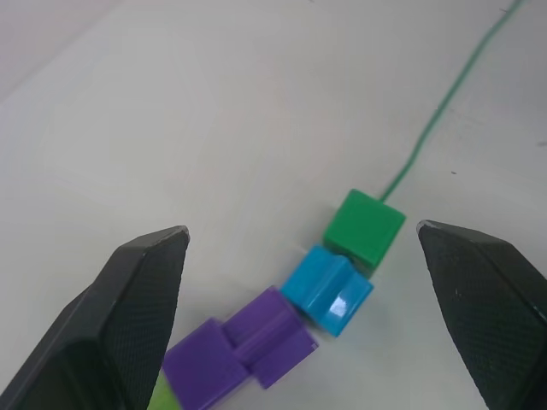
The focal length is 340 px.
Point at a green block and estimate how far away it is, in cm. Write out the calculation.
Position in the image: (363, 228)
Opposite edges: (347, 255), (380, 201)
Size in the image = √((380 − 347)² + (255 − 201)²) = 63 px
Real size ≈ 3.0 cm
Distance = focal length × real size ÷ size in the image = 340 × 3.0 ÷ 63 = 16.2 cm
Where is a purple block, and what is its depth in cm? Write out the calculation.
Position in the image: (270, 339)
Opposite edges: (245, 308), (293, 368)
Size in the image = √((293 − 245)² + (368 − 308)²) = 77 px
Real size ≈ 3.3 cm
Distance = focal length × real size ÷ size in the image = 340 × 3.3 ÷ 77 = 14.6 cm
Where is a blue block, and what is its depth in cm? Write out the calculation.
Position in the image: (326, 286)
Opposite edges: (299, 266), (356, 309)
Size in the image = √((356 − 299)² + (309 − 266)²) = 71 px
Real size ≈ 3.2 cm
Distance = focal length × real size ÷ size in the image = 340 × 3.2 ÷ 71 = 15.3 cm
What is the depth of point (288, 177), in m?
0.216
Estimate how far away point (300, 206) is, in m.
0.207
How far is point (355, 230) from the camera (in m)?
0.156
